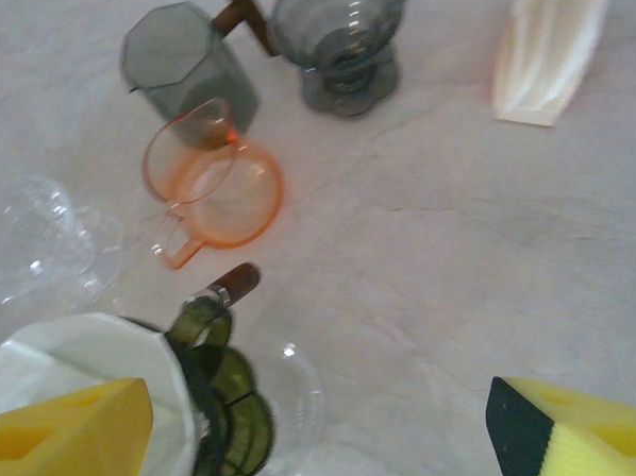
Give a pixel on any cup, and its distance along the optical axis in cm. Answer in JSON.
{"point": [233, 198], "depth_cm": 39}

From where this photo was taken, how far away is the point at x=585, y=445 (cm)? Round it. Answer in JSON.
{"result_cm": 6}

